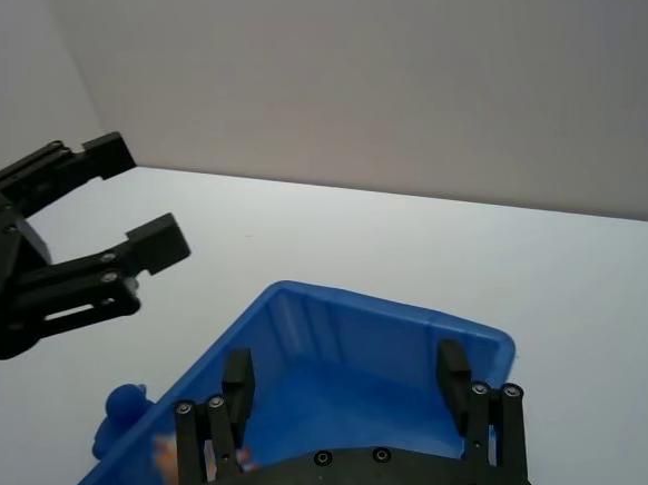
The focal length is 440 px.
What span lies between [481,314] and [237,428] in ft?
0.900

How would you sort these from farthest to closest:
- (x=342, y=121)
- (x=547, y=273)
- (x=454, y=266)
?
(x=342, y=121), (x=454, y=266), (x=547, y=273)

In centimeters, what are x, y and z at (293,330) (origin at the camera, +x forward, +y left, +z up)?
(34.4, 2.4, -7.0)

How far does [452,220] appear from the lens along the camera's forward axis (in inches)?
18.99

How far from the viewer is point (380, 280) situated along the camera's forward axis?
0.429 m

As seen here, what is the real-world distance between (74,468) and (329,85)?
0.455m

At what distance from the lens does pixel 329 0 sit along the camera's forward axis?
1.539 feet

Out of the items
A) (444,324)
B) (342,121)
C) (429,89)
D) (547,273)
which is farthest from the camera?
(342,121)

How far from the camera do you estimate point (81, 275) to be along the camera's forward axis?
0.159m

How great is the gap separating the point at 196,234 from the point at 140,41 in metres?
0.311

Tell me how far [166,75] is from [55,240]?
0.295m

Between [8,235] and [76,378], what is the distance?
29.2 cm

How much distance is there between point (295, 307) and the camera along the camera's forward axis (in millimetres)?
332

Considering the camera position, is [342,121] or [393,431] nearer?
[393,431]

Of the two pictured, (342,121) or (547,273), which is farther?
(342,121)

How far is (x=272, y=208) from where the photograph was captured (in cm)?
58.7

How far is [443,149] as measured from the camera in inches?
19.62

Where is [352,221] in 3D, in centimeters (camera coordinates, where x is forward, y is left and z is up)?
(52.4, -3.4, 2.5)

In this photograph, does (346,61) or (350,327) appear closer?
(350,327)

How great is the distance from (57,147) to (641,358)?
38.6 centimetres

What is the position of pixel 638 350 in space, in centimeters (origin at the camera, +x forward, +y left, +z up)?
(30.9, -22.7, -7.8)

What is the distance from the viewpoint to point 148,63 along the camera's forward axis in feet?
2.176

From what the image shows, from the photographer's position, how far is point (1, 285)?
15.2cm
